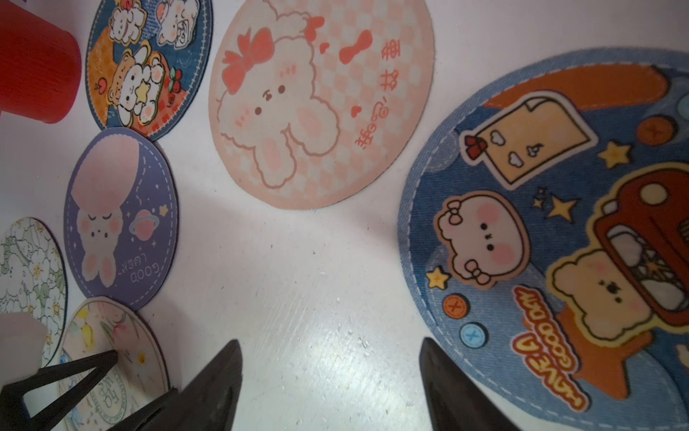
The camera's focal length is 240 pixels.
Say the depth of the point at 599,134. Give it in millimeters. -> 125 millimeters
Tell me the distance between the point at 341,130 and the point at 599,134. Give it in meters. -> 0.141 meters
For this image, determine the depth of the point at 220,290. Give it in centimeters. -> 20.1 centimeters
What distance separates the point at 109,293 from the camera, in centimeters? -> 24.6 centimeters
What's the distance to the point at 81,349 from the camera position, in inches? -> 10.1 inches
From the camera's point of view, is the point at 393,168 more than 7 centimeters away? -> yes
